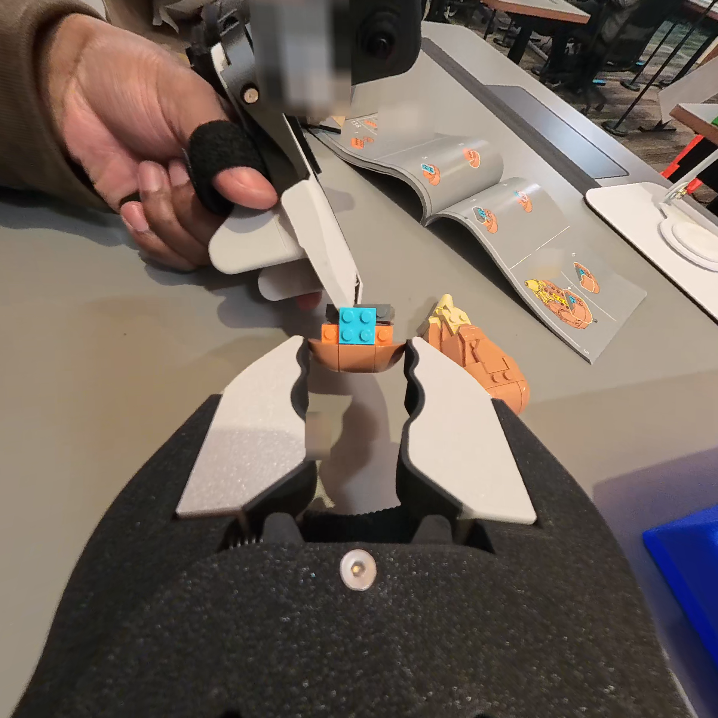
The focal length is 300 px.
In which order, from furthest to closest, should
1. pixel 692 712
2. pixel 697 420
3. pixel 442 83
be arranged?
pixel 442 83, pixel 697 420, pixel 692 712

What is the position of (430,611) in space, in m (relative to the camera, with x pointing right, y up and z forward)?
(0.011, -0.038, 0.045)

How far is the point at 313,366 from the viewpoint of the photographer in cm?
19.1

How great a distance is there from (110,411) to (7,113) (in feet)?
0.495

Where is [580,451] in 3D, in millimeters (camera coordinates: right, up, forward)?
(142, -59, 194)

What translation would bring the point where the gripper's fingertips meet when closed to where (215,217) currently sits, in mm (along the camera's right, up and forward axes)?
(-74, 65, 11)

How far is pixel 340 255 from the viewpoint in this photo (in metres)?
0.133

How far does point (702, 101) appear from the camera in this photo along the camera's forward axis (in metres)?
2.607

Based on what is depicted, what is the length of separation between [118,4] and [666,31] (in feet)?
20.110

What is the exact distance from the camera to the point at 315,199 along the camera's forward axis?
4.87 inches

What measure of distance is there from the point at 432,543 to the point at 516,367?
14.9 cm

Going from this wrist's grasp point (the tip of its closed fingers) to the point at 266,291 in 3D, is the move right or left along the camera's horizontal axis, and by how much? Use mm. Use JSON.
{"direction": "left", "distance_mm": 56}

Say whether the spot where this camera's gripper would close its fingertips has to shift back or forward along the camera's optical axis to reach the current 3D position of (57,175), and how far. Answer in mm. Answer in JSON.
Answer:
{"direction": "forward", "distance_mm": 20}

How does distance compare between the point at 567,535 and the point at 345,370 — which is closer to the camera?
the point at 567,535

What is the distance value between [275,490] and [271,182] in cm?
12.4

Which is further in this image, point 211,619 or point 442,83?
point 442,83

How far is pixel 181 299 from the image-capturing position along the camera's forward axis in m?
0.198

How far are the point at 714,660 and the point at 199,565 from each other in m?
0.247

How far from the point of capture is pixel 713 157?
13.23 inches

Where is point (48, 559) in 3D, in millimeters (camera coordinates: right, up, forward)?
(-129, -83, 125)

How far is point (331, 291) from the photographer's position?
5.20 inches

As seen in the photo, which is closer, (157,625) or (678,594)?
(157,625)

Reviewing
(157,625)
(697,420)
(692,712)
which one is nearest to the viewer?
(157,625)

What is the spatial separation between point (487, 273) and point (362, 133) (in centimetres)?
22.3

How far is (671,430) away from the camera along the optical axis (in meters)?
0.214

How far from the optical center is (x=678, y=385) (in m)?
0.237

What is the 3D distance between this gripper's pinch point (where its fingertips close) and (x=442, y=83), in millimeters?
536
